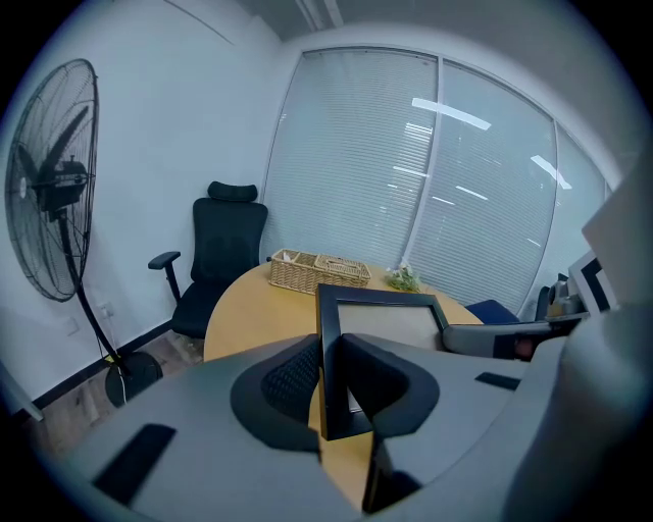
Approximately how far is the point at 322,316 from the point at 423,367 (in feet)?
0.254

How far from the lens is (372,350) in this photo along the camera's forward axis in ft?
0.260

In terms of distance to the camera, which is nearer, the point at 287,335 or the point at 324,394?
the point at 324,394

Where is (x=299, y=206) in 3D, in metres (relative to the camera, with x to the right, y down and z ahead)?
(-0.189, -0.359, 0.993)

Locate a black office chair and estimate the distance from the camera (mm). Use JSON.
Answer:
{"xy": [221, 249], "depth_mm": 873}

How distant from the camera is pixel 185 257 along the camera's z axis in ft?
2.710

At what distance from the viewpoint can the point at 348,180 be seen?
2.840 ft

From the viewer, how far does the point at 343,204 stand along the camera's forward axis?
910mm

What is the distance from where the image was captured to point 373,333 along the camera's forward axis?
124mm

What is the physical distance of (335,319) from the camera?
0.382ft

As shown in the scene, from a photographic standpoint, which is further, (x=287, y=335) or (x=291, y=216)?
(x=291, y=216)

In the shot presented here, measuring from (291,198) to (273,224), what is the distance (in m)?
0.236

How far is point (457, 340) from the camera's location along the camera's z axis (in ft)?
0.348

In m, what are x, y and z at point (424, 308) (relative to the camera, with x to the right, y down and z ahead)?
(0.109, 0.055, 0.152)

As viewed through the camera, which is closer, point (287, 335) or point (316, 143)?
point (287, 335)

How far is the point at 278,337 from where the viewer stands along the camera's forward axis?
0.911 feet

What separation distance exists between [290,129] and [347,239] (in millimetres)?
875

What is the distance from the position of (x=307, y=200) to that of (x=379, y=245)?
21.25 inches
